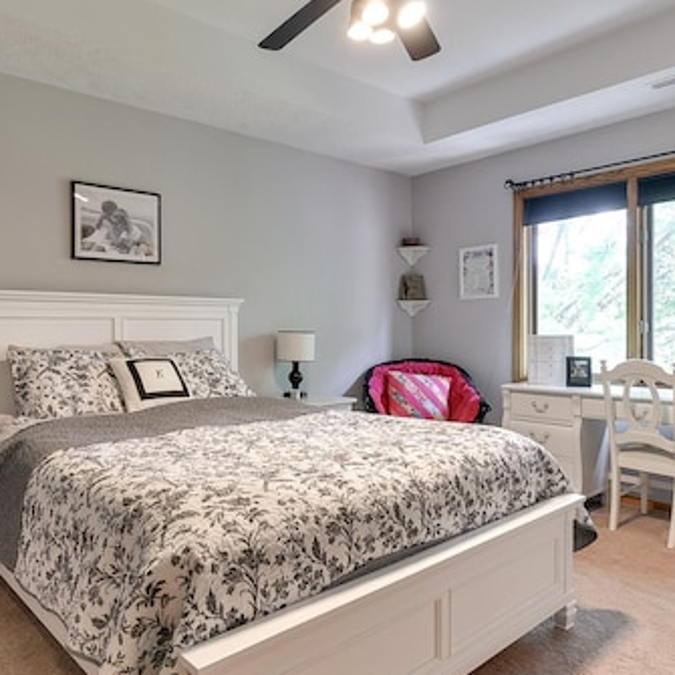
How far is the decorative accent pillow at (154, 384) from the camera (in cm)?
293.8
